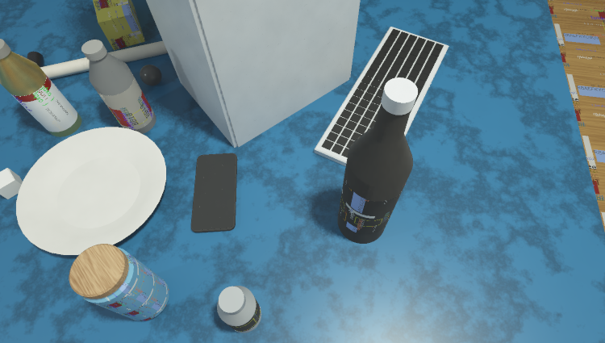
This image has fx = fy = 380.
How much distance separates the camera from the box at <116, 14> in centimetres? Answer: 75.3 cm.
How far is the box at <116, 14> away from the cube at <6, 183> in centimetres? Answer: 37.4 cm.
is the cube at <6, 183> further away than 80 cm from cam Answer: No.
